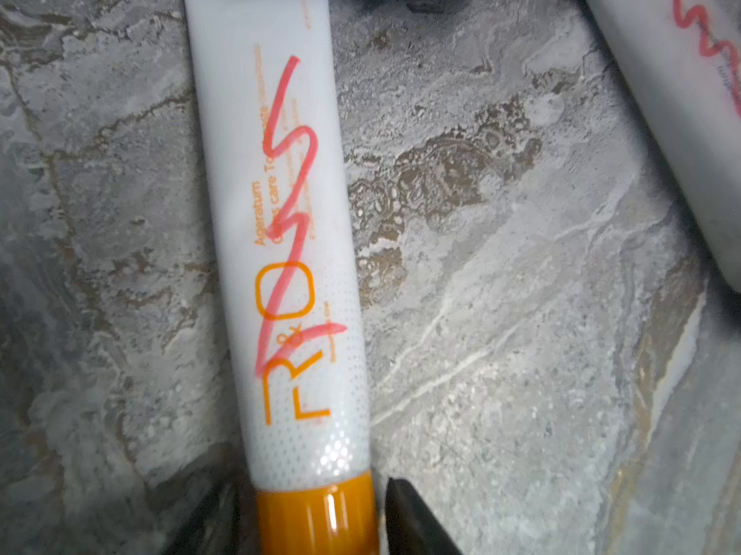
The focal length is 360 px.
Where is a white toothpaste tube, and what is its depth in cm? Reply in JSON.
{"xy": [260, 38], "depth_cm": 9.8}
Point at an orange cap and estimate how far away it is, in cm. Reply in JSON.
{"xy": [317, 525], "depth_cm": 8.1}
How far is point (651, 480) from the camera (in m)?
0.113
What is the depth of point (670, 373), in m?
0.120
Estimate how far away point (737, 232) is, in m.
0.116
